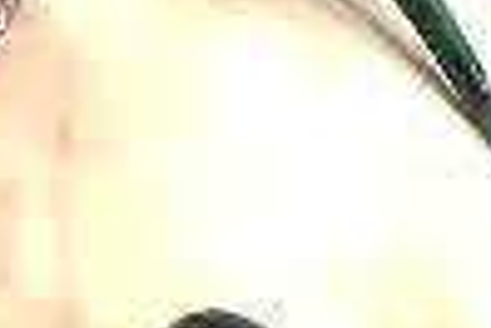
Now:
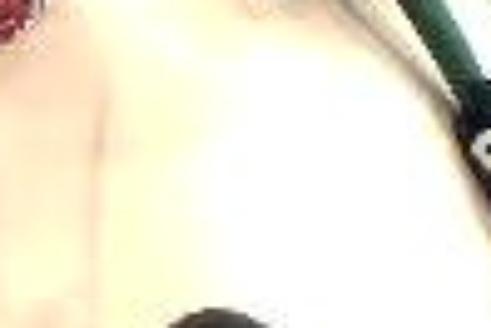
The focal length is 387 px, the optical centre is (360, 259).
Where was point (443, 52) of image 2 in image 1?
[427, 23]
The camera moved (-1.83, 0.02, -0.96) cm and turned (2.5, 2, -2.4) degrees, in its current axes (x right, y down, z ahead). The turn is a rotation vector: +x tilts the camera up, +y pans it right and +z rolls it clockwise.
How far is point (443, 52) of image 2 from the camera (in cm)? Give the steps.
Same point in image 1: (427, 23)
Lens distortion: too large to triangulate
Estimated depth: about 30.6 cm
